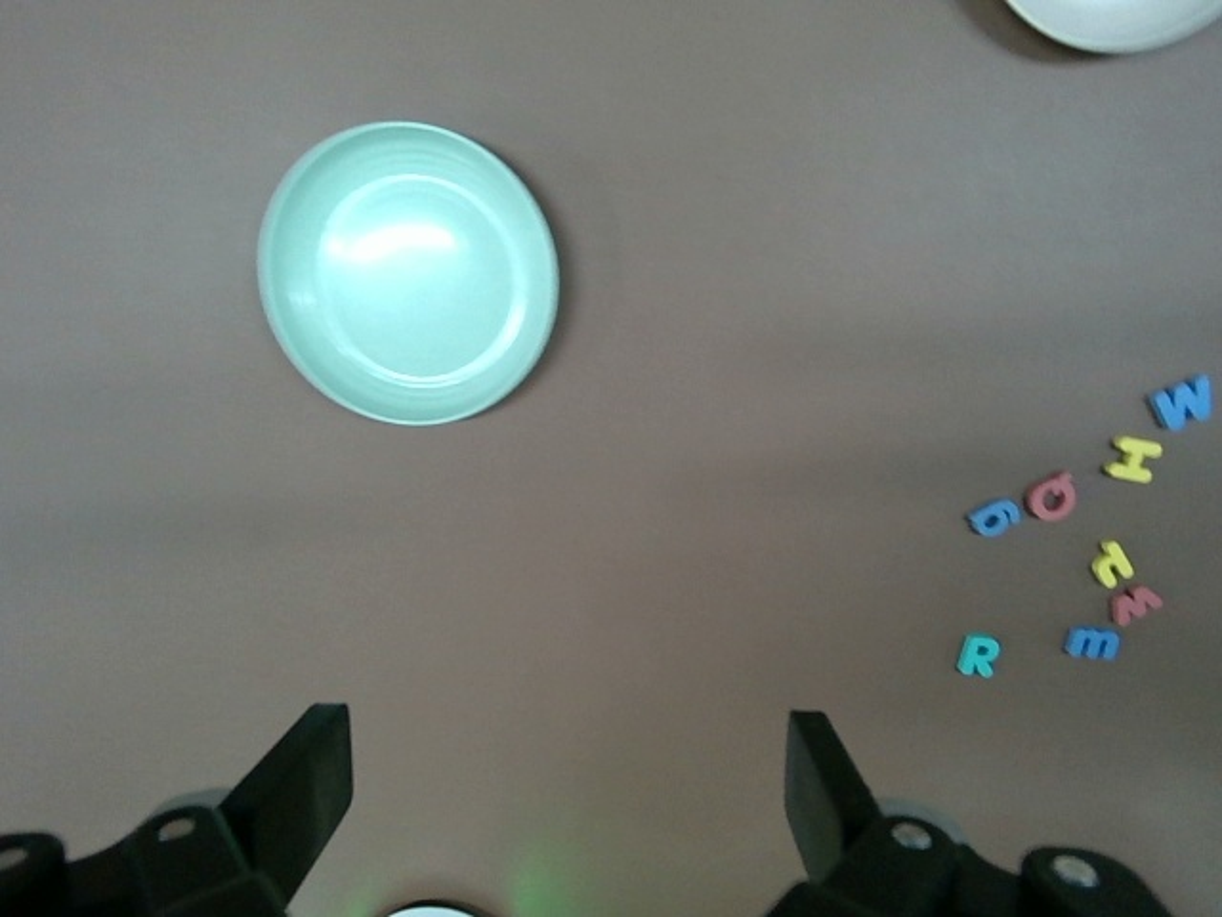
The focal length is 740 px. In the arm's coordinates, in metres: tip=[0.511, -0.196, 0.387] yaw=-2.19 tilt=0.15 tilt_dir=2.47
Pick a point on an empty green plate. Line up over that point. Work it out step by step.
Empty green plate: pixel (411, 274)
Going straight down, the gripper lands at: (606, 425)
Error right in the image: about -0.133 m
Error up in the image: about 0.111 m
Image right, in the arm's axes = (cos(yaw), sin(yaw)) = (cos(-2.19), sin(-2.19)) = (-0.580, -0.814)
Image up, in the arm's axes = (-sin(yaw), cos(yaw)) = (0.814, -0.580)
Move = error right * image right + error up * image up = -0.133 * (-0.580, -0.814) + 0.111 * (0.814, -0.580) = (0.167, 0.044) m
New position = tip + move = (0.511, -0.196) + (0.167, 0.044) = (0.678, -0.152) m
Distance to move = sqrt(0.167^2 + 0.044^2) = 0.173 m
Lined up before moving (within 0.02 m)? 0.173 >= 0.02, so no
